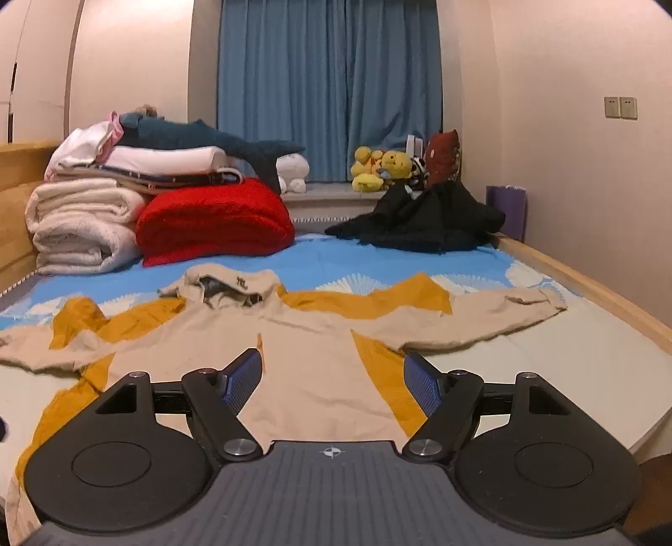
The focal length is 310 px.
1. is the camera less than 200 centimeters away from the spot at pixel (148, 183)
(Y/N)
Y
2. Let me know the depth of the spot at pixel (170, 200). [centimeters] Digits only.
98.7
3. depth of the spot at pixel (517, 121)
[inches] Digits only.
53.6
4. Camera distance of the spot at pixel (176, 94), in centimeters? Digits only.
128.3
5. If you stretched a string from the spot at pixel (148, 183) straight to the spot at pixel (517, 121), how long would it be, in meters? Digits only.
1.846
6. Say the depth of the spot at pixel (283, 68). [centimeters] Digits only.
189.8
